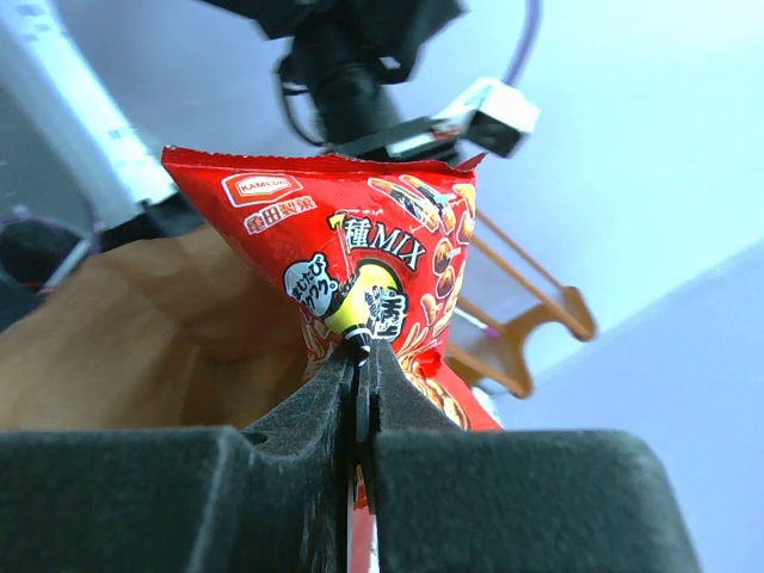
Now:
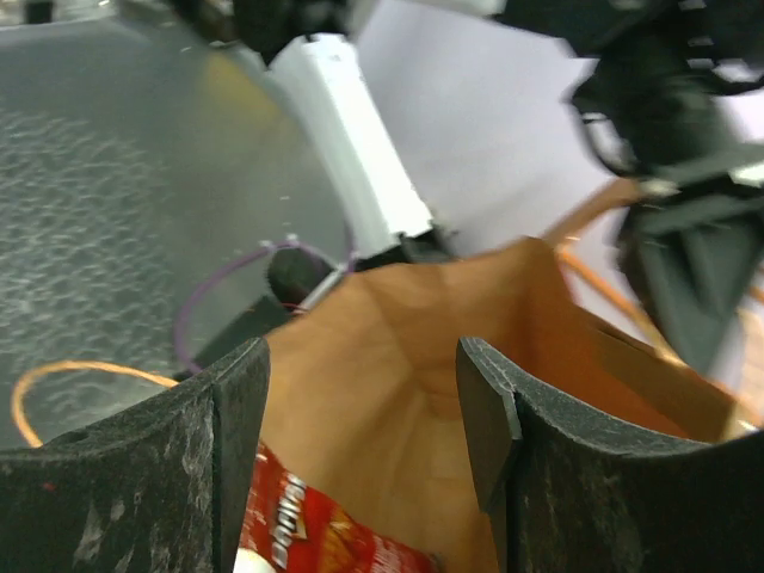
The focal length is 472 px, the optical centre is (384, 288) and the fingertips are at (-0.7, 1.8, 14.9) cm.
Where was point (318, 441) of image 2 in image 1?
[91, 413]
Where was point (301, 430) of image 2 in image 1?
[68, 409]
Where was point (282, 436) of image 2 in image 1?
[47, 419]
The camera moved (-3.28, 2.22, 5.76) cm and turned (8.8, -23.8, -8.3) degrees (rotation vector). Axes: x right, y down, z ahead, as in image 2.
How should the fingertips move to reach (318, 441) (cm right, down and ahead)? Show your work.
In image 1: (91, 413)
Lens distortion: small, but the shift is too small to rely on once the turn is undone
Estimated depth ≈ 35.6 cm
Right of the camera = (x - centre x) × depth / focal length = (318 - 384) × 35.6 / 472 = -5.0 cm
Down from the camera = (y - centre y) × depth / focal length = (441 - 288) × 35.6 / 472 = 11.5 cm
From the fingertips = (right, down, depth) - fingertips = (-5.0, 11.5, 35.6) - (-0.7, 1.8, 14.9) = (-4.3, 9.7, 20.7) cm
Between the fingers? no
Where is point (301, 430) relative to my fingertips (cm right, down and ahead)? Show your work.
In image 1: (68, 409)
Lens distortion: small, but the shift is too small to rely on once the turn is undone
Estimated depth ≈ 34.2 cm
Right of the camera = (x - centre x) × depth / focal length = (301 - 384) × 34.2 / 472 = -6.0 cm
Down from the camera = (y - centre y) × depth / focal length = (430 - 288) × 34.2 / 472 = 10.3 cm
From the fingertips = (right, down, depth) - fingertips = (-6.0, 10.3, 34.2) - (-0.7, 1.8, 14.9) = (-5.3, 8.5, 19.3) cm
Between the fingers? no
